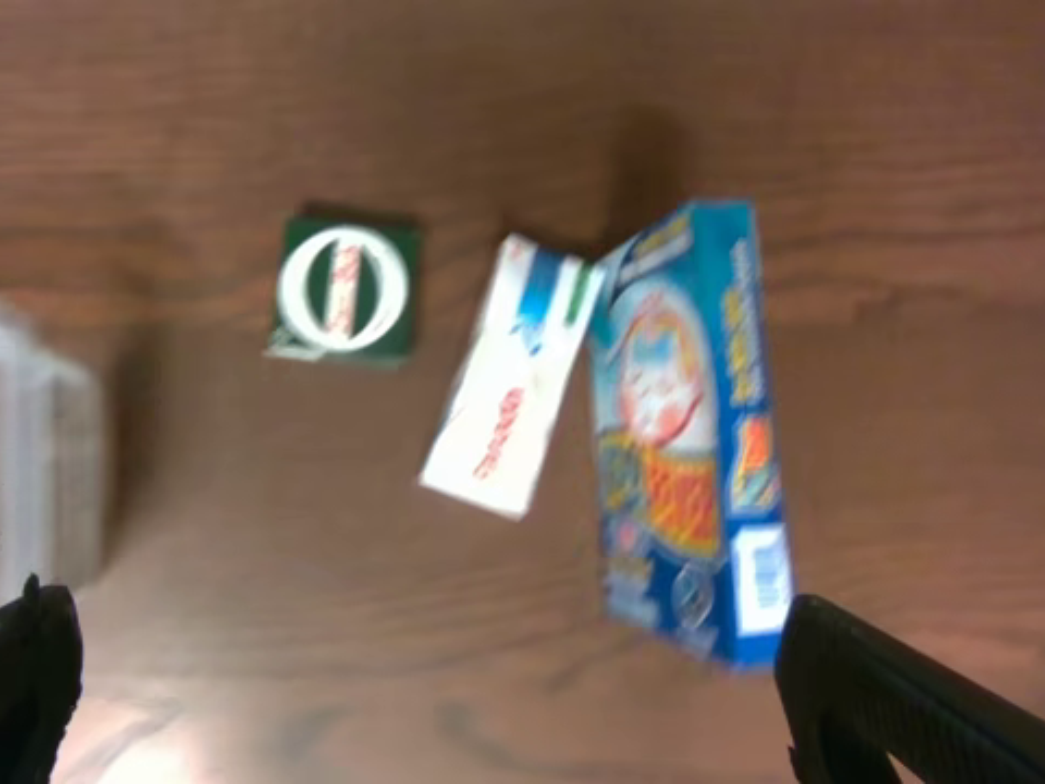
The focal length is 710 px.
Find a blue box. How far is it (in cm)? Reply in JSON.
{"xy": [697, 578], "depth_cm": 26.5}
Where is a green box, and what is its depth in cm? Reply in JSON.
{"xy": [349, 268], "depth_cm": 32.5}
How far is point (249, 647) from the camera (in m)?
0.329
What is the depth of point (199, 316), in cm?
34.2
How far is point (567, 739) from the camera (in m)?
0.337
